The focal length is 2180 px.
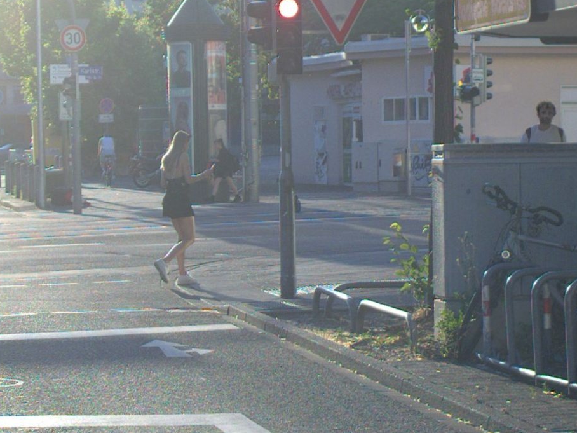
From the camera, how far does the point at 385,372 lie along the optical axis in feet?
49.6

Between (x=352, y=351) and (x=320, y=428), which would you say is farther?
(x=352, y=351)

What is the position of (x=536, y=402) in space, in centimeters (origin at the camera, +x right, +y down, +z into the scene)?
(147, 109, 1295)

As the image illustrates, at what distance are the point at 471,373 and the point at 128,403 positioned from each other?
2407 mm

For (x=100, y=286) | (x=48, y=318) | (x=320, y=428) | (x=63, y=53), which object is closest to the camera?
(x=320, y=428)

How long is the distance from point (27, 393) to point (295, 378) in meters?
2.09

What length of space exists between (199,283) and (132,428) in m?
12.8

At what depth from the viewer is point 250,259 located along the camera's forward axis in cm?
2947

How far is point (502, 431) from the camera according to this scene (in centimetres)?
1220

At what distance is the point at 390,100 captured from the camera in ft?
193

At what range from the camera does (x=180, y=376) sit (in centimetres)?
1509

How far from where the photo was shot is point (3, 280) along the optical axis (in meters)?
25.6

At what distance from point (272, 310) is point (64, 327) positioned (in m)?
2.09

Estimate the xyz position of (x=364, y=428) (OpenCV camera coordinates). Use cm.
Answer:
(43, 119, 1233)

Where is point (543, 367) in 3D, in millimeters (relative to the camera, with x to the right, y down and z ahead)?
(1709, 1006, 14714)

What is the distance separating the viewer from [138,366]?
15753 millimetres

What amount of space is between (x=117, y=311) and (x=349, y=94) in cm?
4686

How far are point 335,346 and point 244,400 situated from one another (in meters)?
3.23

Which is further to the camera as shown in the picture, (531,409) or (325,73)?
(325,73)

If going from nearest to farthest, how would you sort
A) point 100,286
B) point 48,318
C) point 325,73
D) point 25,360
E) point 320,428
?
point 320,428
point 25,360
point 48,318
point 100,286
point 325,73

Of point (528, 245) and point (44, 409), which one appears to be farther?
point (528, 245)

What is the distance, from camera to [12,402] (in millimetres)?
13328

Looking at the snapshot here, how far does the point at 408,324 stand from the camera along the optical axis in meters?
18.9
